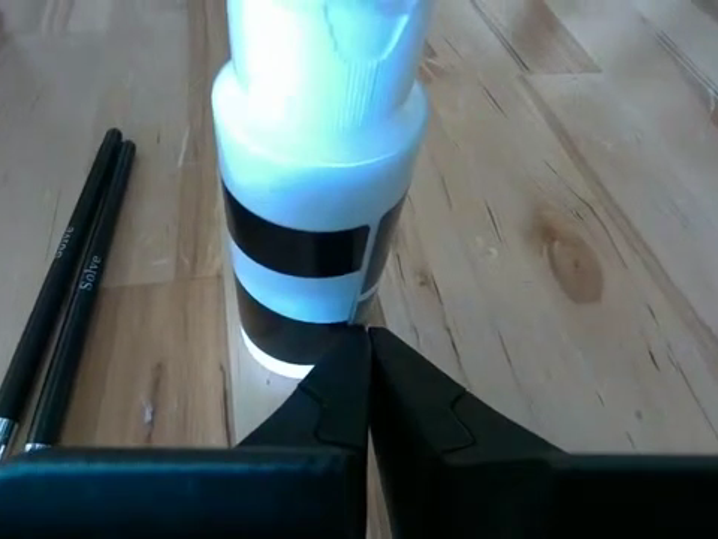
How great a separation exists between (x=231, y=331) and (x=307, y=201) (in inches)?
2.69

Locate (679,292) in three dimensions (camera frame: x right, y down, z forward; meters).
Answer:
(0.101, 0.007, 0.160)

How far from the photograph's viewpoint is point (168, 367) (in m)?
0.12

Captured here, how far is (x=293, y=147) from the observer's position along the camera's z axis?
2.68 inches

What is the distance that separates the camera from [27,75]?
0.18 meters

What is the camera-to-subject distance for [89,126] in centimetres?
17.0

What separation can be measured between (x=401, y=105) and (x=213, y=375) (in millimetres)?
85

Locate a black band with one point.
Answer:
[296, 246]

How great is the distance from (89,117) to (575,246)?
179 mm

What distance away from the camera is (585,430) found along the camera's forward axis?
0.13m

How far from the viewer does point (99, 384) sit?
117mm

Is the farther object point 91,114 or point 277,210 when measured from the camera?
point 91,114

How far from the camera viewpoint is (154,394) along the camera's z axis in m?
0.12

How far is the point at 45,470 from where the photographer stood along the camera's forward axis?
33 millimetres

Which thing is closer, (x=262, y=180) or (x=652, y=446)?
(x=262, y=180)

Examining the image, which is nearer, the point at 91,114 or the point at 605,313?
the point at 605,313

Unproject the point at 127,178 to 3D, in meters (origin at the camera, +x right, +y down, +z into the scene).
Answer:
(-0.078, -0.031, 0.158)
